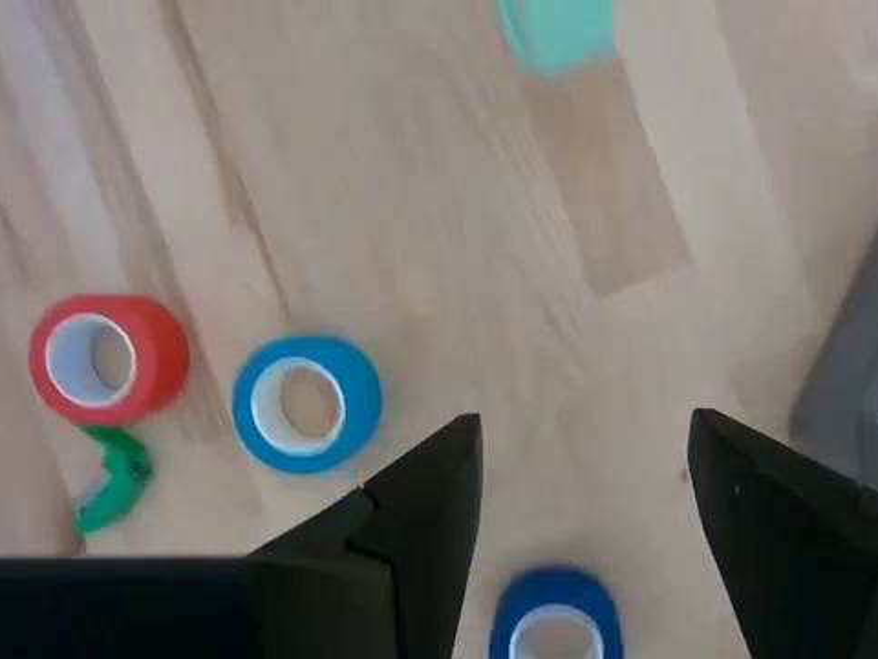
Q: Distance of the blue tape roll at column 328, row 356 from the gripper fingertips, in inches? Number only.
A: 7.2
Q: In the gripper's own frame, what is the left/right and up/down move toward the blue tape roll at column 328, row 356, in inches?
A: left 3.9; down 1.8
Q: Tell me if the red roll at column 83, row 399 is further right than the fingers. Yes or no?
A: no
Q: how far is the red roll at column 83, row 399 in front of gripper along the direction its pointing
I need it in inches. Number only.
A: 5.6
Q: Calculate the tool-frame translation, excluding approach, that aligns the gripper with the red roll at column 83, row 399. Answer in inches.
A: left 8.3; down 2.6
